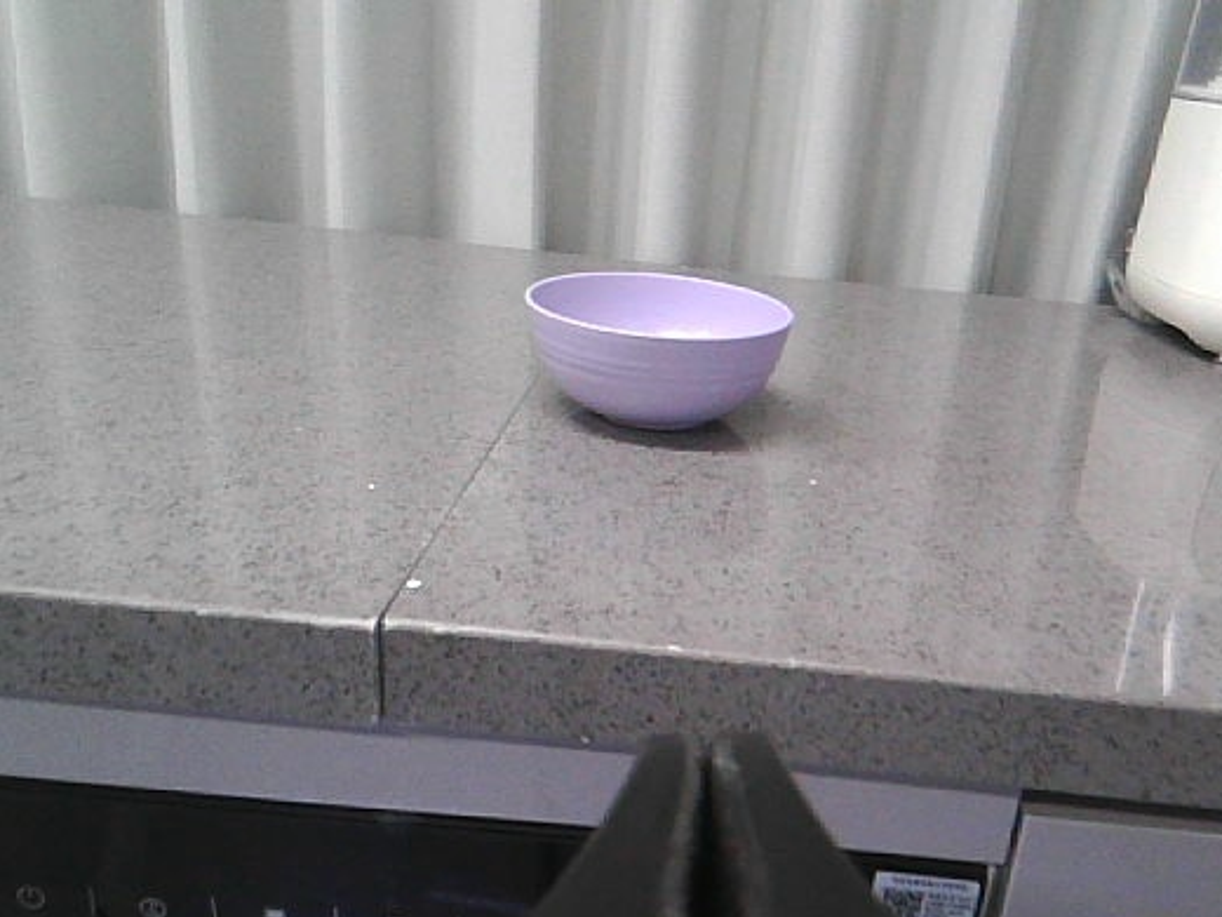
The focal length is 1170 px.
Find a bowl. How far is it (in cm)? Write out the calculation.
Pixel: (652, 351)
Opposite edges: (536, 351), (781, 351)
Size in pixels = 781 - 536 = 245 px
Physical size ~ 11.8 cm
Distance = focal length * physical size / size in pixels = 1170 * 11.8 / 245 = 56.4 cm
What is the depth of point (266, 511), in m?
0.458
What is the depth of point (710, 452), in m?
0.562
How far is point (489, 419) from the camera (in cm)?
58.0
